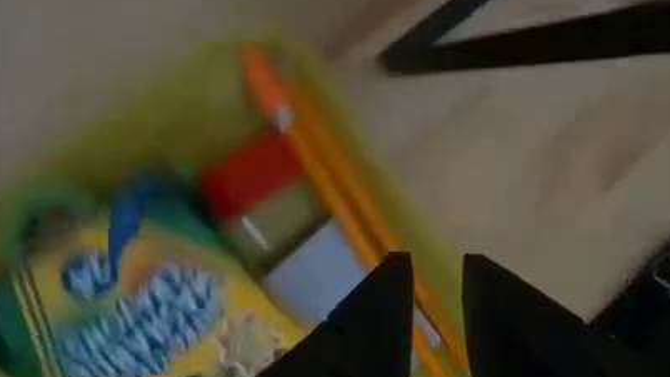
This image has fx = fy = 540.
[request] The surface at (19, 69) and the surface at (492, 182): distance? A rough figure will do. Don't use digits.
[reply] nineteen centimetres
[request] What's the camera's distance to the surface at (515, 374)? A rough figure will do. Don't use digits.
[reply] seven centimetres
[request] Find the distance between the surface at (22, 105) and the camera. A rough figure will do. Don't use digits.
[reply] nineteen centimetres
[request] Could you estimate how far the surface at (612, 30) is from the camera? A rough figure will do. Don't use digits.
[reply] eleven centimetres
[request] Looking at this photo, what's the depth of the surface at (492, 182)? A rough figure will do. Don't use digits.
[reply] twenty-five centimetres
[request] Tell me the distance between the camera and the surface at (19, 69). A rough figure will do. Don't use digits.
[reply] nineteen centimetres
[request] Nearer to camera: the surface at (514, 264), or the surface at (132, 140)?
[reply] the surface at (132, 140)
